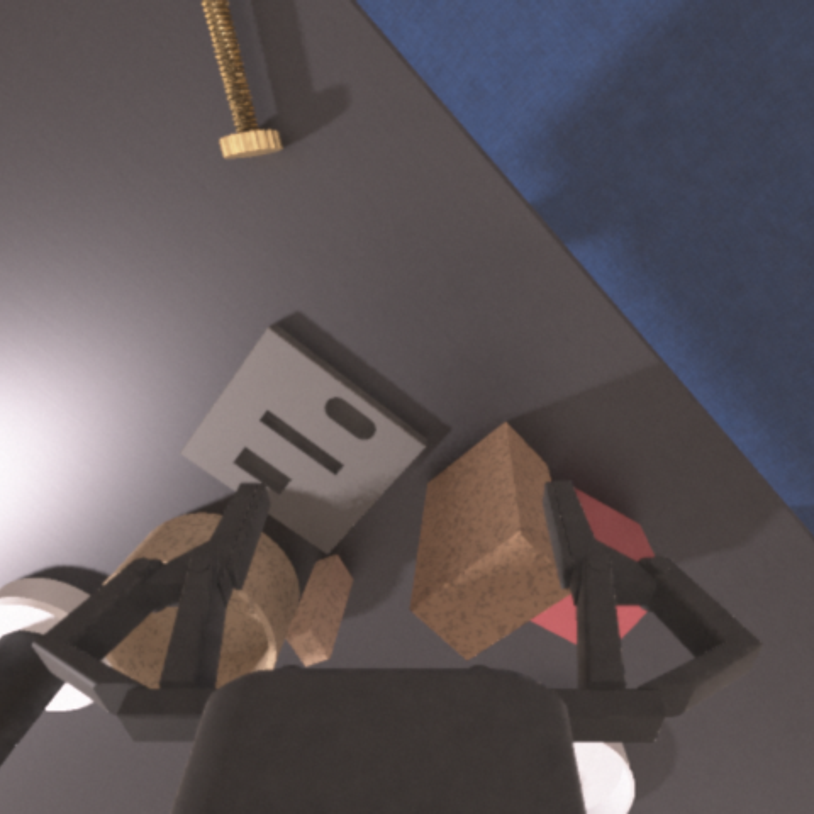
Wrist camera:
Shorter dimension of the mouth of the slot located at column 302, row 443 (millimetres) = 8
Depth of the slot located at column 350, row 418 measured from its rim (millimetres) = 7
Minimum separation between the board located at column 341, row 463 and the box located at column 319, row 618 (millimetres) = 6
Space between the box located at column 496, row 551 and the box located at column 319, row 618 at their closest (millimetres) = 70
